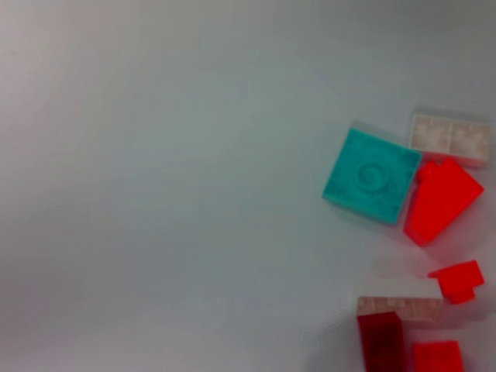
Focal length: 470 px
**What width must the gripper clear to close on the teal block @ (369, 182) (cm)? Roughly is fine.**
Around 3 cm across.

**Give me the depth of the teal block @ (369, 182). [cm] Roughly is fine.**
20 cm.

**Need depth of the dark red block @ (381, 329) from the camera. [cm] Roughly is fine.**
18 cm from the camera.

